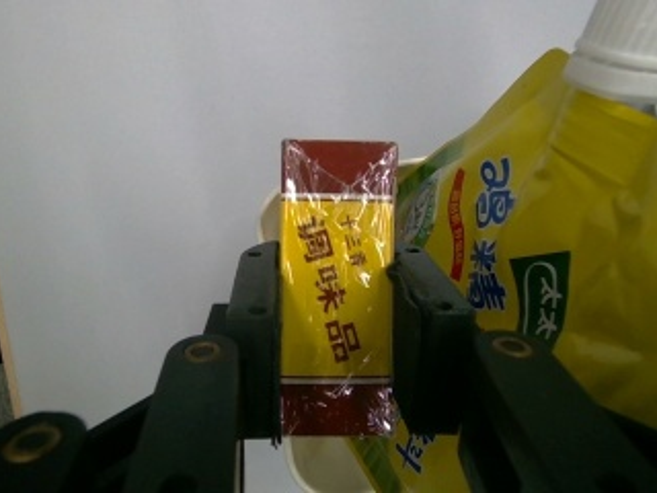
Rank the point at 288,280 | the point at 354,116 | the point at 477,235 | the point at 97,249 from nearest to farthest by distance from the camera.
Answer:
the point at 288,280 → the point at 477,235 → the point at 97,249 → the point at 354,116

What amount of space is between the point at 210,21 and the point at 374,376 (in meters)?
0.252

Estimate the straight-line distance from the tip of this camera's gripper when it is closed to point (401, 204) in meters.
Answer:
0.139

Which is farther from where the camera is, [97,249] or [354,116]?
[354,116]

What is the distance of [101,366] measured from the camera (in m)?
0.257

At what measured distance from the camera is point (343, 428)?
0.096m

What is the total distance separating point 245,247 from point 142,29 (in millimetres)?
146

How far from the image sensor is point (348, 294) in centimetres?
9.6

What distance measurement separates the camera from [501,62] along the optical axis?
0.301 m

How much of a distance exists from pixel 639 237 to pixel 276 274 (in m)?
0.068

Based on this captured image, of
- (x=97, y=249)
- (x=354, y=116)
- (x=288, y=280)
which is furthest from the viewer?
(x=354, y=116)

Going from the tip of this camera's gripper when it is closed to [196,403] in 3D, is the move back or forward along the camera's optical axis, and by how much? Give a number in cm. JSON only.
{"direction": "back", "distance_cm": 5.5}

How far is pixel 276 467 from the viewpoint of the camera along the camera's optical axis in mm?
277

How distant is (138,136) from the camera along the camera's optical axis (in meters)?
0.260

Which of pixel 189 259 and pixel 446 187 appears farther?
pixel 189 259

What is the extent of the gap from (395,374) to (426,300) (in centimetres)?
2.2

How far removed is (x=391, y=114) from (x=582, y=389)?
0.248m

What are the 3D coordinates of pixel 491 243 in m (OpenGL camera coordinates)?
(0.048, 0.001, -0.138)

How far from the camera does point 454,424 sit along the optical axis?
8.1 centimetres

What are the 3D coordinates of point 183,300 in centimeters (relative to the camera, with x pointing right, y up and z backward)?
(-8.9, -3.3, -26.6)

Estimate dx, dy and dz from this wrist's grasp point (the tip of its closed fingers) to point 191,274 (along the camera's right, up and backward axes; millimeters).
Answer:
(-83, -10, -154)

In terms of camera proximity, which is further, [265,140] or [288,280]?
[265,140]

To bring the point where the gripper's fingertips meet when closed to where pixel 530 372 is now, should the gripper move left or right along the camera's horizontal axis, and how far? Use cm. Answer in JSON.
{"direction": "right", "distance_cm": 3.0}

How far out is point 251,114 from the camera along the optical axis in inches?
10.73

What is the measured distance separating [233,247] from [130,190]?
2.78 inches

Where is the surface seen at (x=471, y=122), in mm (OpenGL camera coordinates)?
(92, 81, -298)

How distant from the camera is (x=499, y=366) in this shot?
0.068 metres
